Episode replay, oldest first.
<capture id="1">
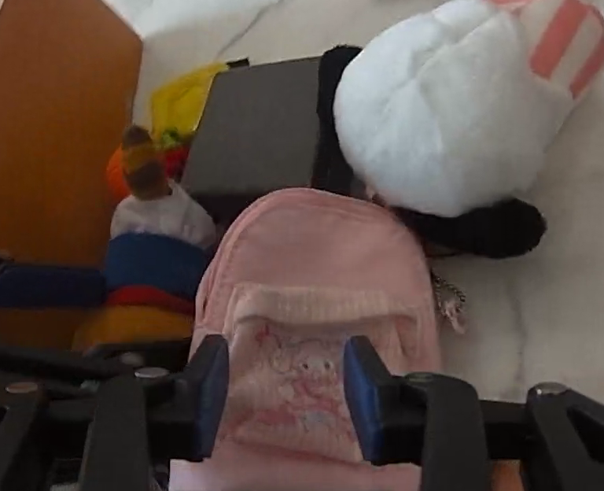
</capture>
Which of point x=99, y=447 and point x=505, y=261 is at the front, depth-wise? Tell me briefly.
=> Point x=99, y=447 is nearer the lens.
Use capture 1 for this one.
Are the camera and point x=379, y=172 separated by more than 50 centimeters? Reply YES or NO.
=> NO.
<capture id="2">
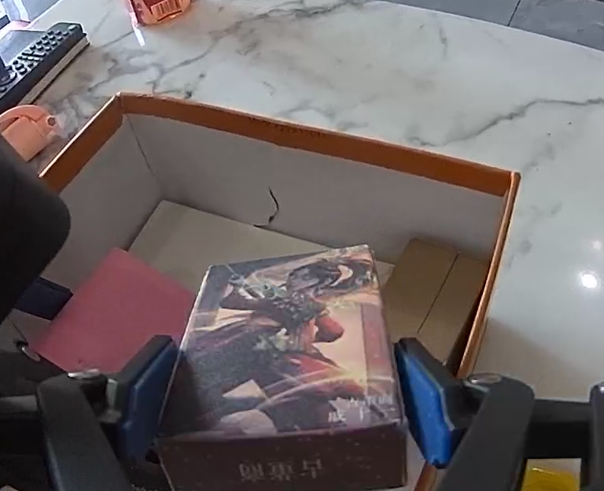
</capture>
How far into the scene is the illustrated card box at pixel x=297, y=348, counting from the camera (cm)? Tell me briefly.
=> Close to 13.4 centimeters.
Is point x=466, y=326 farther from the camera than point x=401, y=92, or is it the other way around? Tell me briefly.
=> That's point x=401, y=92.
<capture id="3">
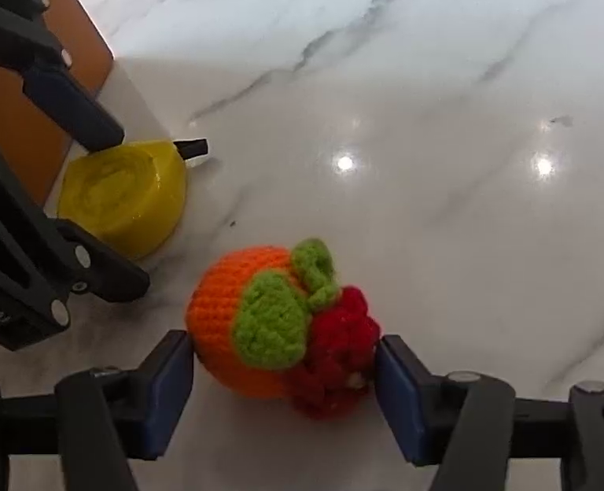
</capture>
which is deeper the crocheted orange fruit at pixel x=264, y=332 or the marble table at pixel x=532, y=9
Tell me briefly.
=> The marble table is more distant.
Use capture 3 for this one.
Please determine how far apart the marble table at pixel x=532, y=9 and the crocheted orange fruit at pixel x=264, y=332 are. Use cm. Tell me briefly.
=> Around 19.5 centimeters.
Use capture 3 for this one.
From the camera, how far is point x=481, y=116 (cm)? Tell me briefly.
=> Close to 20.9 centimeters.
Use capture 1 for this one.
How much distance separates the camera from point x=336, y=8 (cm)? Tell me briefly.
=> Somewhere near 31.9 centimeters.
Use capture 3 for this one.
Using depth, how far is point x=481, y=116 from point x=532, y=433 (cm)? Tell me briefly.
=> Looks like 14.8 centimeters.
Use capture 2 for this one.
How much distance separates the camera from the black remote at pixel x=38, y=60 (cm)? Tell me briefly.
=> Approximately 51.2 centimeters.
